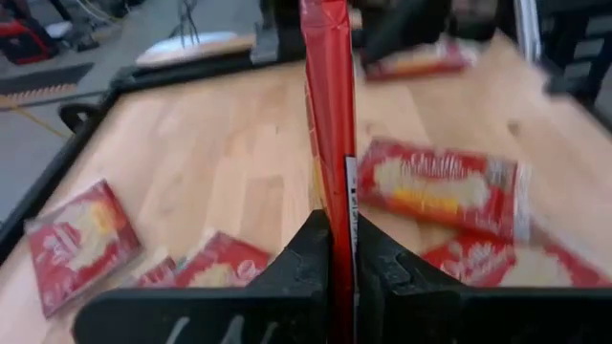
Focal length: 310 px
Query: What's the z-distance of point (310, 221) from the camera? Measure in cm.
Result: Its depth is about 9.7 centimetres.
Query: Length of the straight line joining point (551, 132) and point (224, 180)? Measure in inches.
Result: 15.6 inches
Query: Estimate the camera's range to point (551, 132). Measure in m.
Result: Estimated at 0.355 metres.
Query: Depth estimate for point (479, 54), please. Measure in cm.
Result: Estimated at 48.6 centimetres.
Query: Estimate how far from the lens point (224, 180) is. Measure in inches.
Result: It's about 15.7 inches away.
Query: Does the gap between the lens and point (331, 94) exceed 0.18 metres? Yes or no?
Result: no
